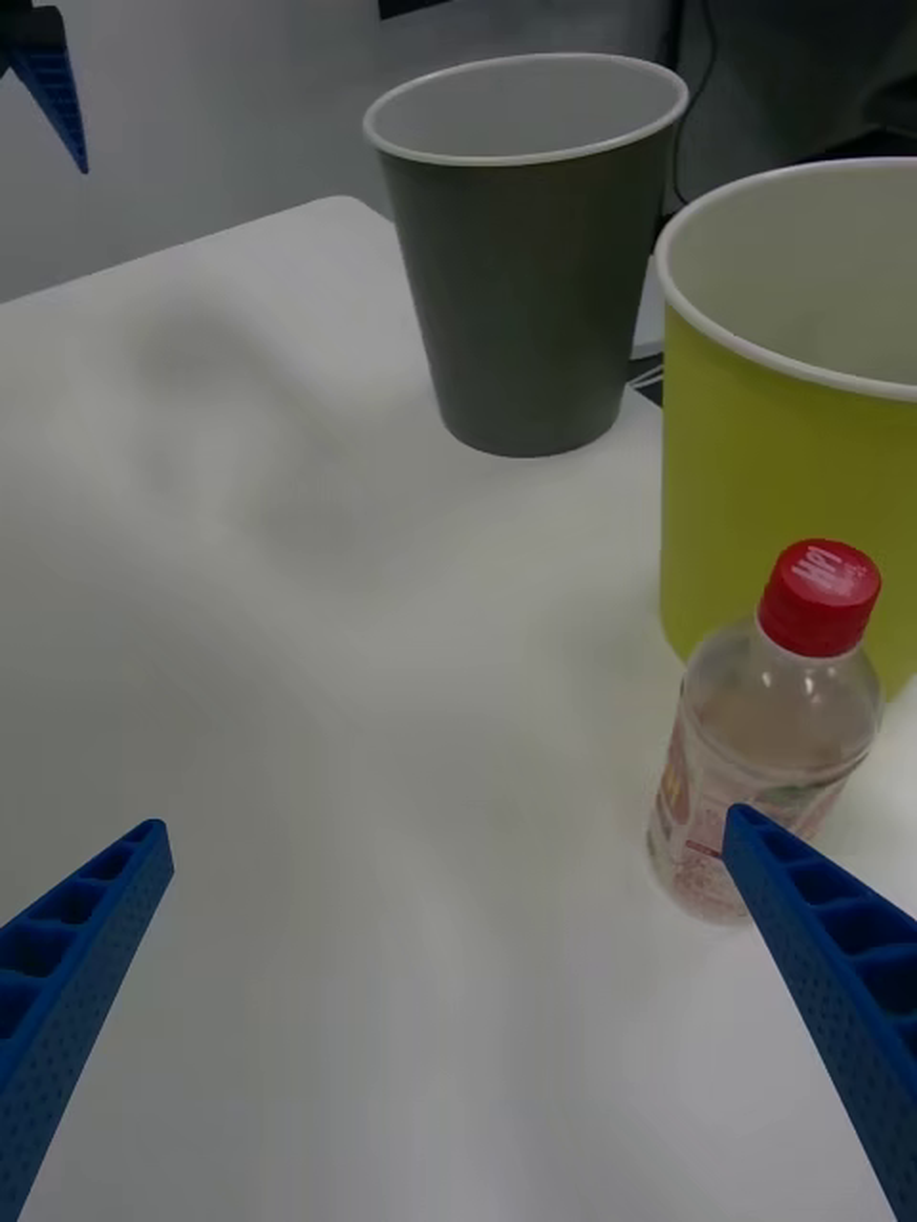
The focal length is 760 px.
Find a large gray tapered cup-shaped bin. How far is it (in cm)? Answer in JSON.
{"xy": [526, 226], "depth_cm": 44.8}
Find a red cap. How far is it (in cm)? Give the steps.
Pixel: (810, 596)
Opposite edges: (797, 654), (840, 543)
Apparent size = √((840 - 797)² + (654 - 543)²) = 119 px
Actual size ≈ 3.6 cm
Depth = focal length · actual size / apparent size = 760 · 3.6 / 119 = 23.0 cm
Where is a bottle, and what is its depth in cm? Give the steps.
Pixel: (784, 711)
Opposite edges: (687, 674), (847, 777)
Apparent size = √((847 - 687)² + (777 - 674)²) = 190 px
Actual size ≈ 6.3 cm
Depth = focal length · actual size / apparent size = 760 · 6.3 / 190 = 25.2 cm
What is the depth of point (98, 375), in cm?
76.5
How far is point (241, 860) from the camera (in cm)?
40.4
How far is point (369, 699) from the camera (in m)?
0.468
